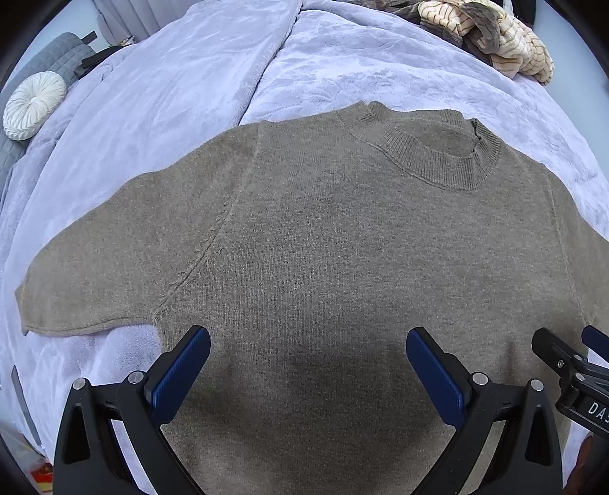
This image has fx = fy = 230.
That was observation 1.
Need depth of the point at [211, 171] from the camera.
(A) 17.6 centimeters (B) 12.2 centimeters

(A)

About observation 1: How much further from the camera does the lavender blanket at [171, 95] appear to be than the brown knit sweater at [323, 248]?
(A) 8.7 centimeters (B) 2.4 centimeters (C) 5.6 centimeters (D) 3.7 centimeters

(A)

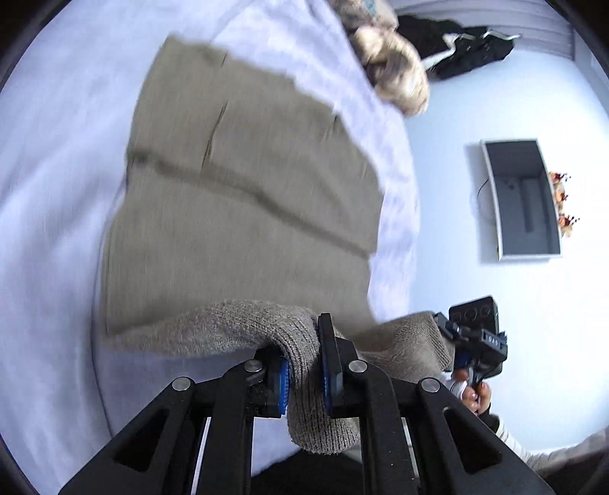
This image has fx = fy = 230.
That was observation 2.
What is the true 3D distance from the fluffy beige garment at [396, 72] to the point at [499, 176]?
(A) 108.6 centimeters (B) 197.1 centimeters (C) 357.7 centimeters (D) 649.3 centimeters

(A)

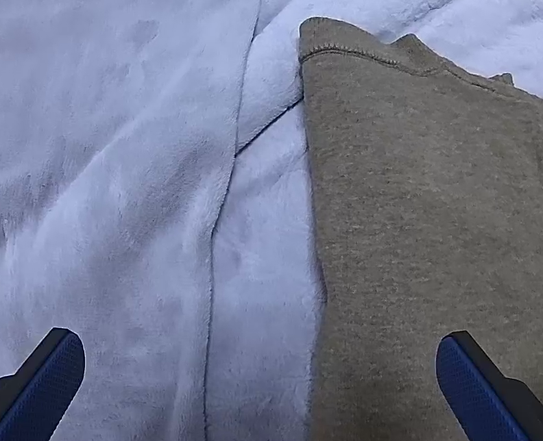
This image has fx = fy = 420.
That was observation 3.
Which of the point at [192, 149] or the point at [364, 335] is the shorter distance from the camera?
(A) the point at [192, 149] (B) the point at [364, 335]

(B)

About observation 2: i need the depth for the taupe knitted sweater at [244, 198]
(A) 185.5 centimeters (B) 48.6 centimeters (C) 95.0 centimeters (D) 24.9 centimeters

(D)

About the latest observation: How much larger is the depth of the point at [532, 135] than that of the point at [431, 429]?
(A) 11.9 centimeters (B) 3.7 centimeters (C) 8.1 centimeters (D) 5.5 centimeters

(B)

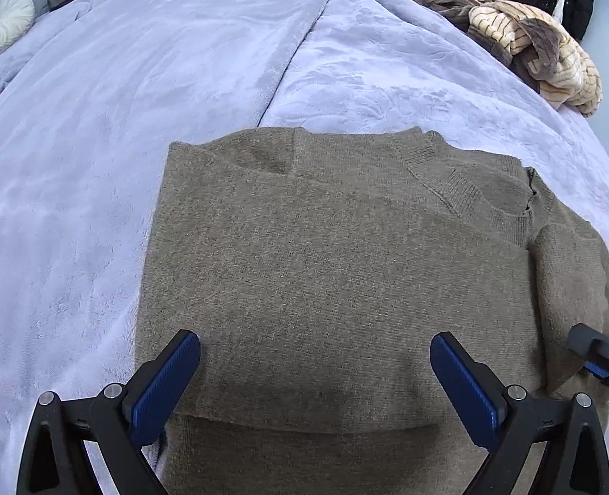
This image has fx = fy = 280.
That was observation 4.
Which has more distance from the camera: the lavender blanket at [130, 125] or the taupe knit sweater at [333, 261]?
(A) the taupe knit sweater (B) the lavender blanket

(B)

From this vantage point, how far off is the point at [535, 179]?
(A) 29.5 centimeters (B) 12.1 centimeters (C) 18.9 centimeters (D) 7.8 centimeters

(C)

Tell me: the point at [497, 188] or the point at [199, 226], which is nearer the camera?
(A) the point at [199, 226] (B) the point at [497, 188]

(A)

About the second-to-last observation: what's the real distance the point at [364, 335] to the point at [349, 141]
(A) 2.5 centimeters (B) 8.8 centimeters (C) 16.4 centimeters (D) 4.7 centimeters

(B)

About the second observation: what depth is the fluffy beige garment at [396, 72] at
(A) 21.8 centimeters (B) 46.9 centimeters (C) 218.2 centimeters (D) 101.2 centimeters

(B)

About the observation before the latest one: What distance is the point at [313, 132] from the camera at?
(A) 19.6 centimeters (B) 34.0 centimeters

(A)

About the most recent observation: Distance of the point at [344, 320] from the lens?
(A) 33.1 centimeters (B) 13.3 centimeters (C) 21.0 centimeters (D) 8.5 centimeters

(B)

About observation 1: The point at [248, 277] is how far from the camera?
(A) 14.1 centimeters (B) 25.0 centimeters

(A)

